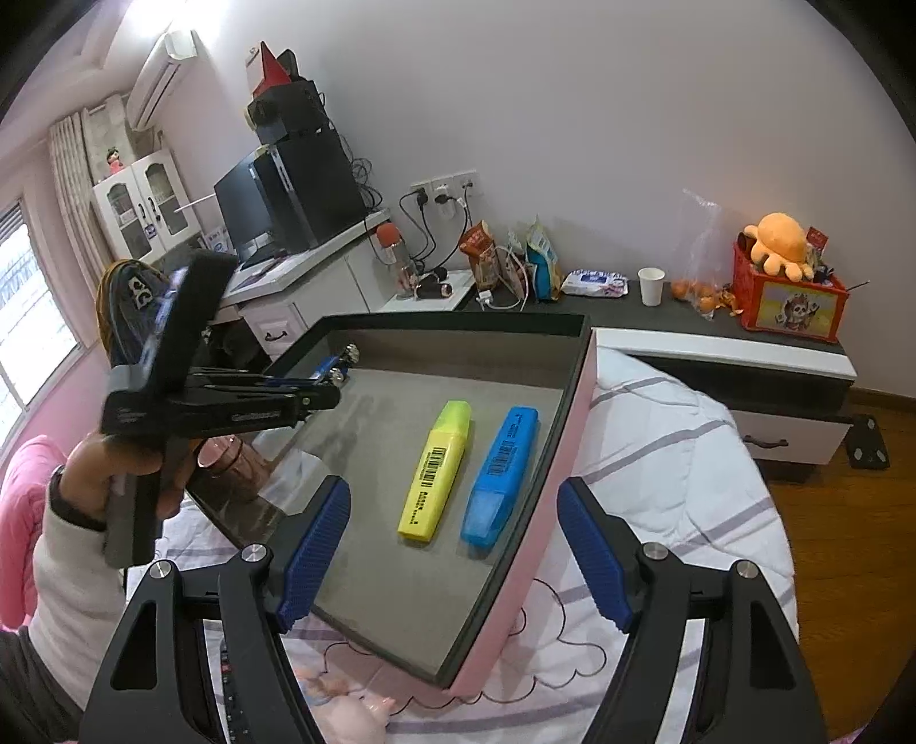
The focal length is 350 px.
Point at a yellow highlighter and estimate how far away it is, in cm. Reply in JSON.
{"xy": [443, 450], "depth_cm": 22.3}
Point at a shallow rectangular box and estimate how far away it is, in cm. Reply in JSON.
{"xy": [437, 608], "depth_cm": 16.3}
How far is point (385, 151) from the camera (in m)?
0.980
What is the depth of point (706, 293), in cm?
73.9
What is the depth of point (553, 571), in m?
0.163
